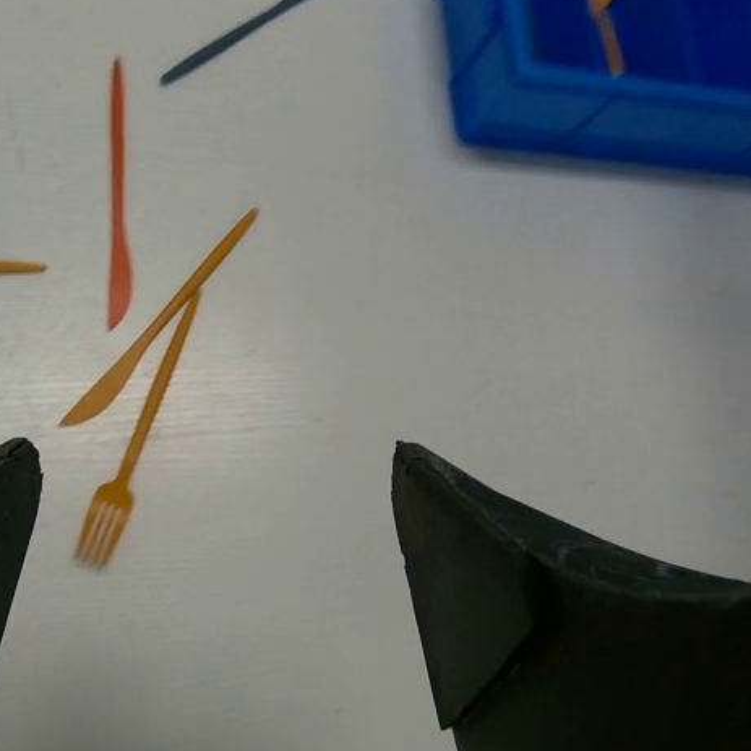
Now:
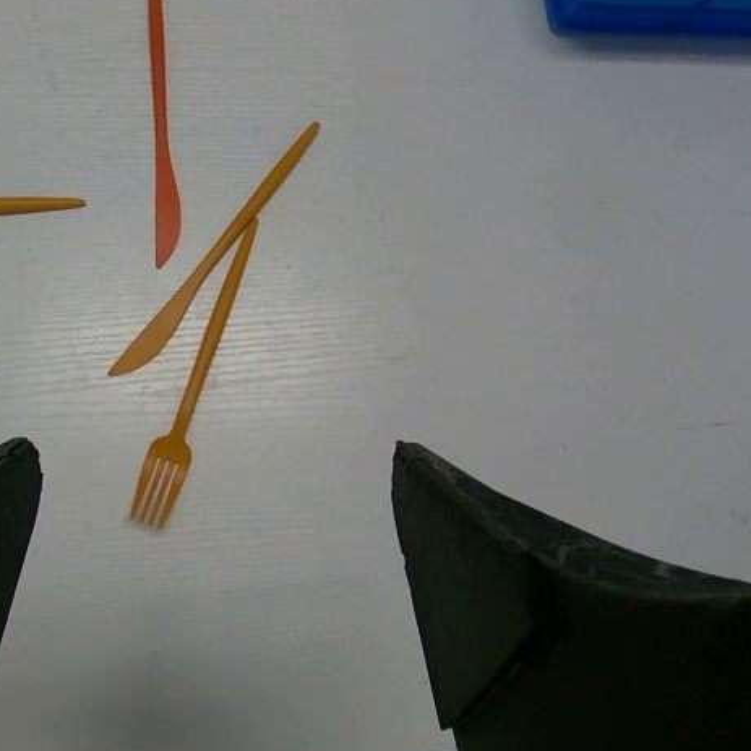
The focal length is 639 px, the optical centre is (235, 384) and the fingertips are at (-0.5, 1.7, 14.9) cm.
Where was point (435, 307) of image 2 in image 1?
[353, 374]
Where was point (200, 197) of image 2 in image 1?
[150, 268]
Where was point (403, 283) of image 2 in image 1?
[325, 352]
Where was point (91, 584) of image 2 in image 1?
[36, 620]
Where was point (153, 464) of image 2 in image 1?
[98, 508]
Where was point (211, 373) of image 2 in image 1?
[154, 426]
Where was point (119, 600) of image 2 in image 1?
[61, 635]
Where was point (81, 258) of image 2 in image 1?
[40, 318]
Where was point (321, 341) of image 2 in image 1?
[253, 401]
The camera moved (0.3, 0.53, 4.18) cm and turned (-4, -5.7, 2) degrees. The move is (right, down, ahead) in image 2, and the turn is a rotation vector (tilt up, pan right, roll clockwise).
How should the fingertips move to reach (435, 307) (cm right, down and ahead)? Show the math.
Match in image 1: (353, 374)
Lens distortion: small
With the camera's turn undone = (353, 374) rotated by (4, 5.7, -2) degrees = (420, 323)
Shift in y = 323 − 307 = 16 px
Pixels from centre = 323 − 384 = -61 px
Depth = (focal length × move down − pixels from centre × move ahead) ÷ shift = (639 × 0.53 − (-61) × 4.18) ÷ 16 = (338.67 − (-254.98)) ÷ 16 = 593.65 ÷ 16 = 37.1 cm
Right of the camera = (x − centre x) × depth ÷ focal length = (435 − 235) × 37.1 ÷ 639 = 11.6 cm
Down from the camera = (y − centre y) × depth ÷ focal length = (307 − 384) × 37.1 ÷ 639 = -4.5 cm
From the fingertips = (right, down, depth) − fingertips = (11.6, -4.5, 37.1) − (-0.5, 1.7, 14.9) = (12.1, -6.2, 22.2) cm
Would closing now pinch that exact spot? no
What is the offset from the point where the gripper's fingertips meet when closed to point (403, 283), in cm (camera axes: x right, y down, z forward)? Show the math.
Match in image 1: (325, 352)
Lens distortion: small
With the camera's turn undone = (325, 352) rotated by (4, 5.7, -2) degrees = (390, 302)
Shift in y = 302 − 283 = 19 px
Pixels from centre = 302 − 384 = -82 px
Depth = (focal length × move down − pixels from centre × move ahead) ÷ shift = (639 × 0.53 − (-82) × 4.18) ÷ 19 = (338.67 − (-342.76)) ÷ 19 = 681.43 ÷ 19 = 35.9 cm
Right of the camera = (x − centre x) × depth ÷ focal length = (403 − 235) × 35.9 ÷ 639 = 9.4 cm
Down from the camera = (y − centre y) × depth ÷ focal length = (283 − 384) × 35.9 ÷ 639 = -5.7 cm
From the fingertips = (right, down, depth) − fingertips = (9.4, -5.7, 35.9) − (-0.5, 1.7, 14.9) = (9.9, -7.4, 21.0) cm
Would closing now pinch that exact spot? no
